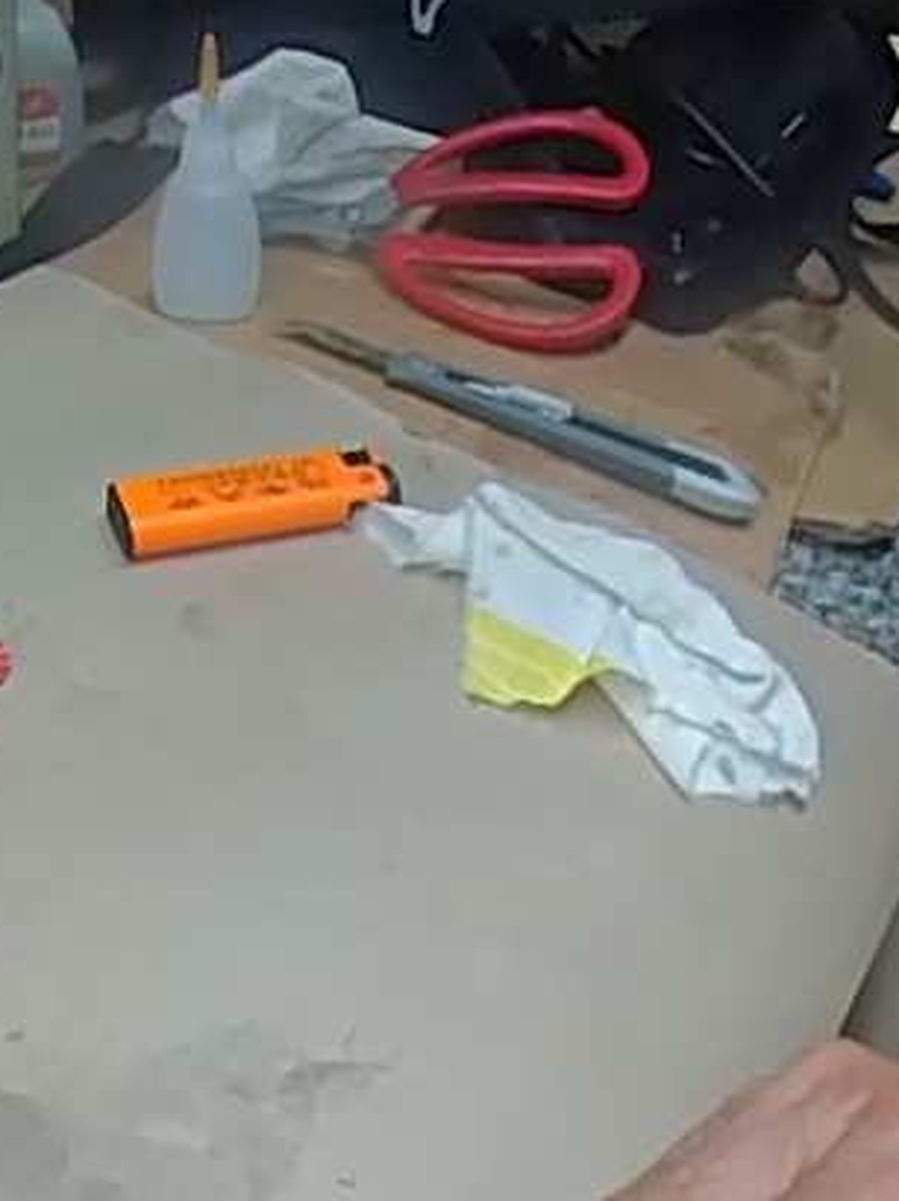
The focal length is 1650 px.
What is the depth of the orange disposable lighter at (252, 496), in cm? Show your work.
Edges: (108, 522), (396, 480)
Actual span parallel to the image plane ≈ 8.0 cm
Apparent span = √((396 - 108)² + (522 - 480)²) = 291 px
Depth = focal length · actual span / apparent span = 1650 · 8.0 / 291 = 45.4 cm
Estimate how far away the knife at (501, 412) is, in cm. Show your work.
Edges: (281, 329), (760, 501)
Actual span parallel to the image plane ≈ 15.5 cm
Apparent span = √((760 - 281)² + (501 - 329)²) = 509 px
Depth = focal length · actual span / apparent span = 1650 · 15.5 / 509 = 50.2 cm
